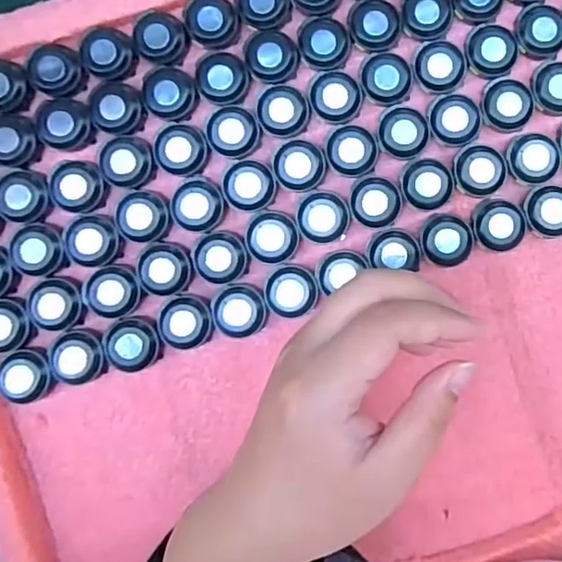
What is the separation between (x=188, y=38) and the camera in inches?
12.74

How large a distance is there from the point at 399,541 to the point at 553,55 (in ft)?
0.946

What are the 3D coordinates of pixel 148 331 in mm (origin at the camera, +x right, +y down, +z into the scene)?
(-68, 24, 348)

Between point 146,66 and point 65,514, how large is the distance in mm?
257

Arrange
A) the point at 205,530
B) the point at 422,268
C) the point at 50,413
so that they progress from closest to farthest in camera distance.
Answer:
the point at 205,530 < the point at 422,268 < the point at 50,413

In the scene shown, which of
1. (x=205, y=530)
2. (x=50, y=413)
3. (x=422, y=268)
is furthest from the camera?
(x=50, y=413)

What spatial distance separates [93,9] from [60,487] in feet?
0.886

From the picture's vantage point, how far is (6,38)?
34.0 centimetres

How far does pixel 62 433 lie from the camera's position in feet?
1.241

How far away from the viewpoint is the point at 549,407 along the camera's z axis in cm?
32.0

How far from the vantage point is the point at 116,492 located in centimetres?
37.3

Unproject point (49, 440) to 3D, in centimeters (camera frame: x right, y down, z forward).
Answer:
(-12.4, 8.4, 37.9)

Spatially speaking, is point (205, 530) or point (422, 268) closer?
point (205, 530)

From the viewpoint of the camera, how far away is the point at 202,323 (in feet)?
1.120

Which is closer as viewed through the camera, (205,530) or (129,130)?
(205,530)

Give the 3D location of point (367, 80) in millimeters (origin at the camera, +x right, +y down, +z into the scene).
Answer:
(48, -112, 306)

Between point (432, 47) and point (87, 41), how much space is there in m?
0.192

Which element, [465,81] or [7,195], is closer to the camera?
[465,81]

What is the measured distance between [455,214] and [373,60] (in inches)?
3.88

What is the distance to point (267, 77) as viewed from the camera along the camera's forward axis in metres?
0.316

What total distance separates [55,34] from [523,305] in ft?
1.000

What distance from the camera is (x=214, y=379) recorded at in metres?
0.357

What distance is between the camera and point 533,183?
11.83 inches
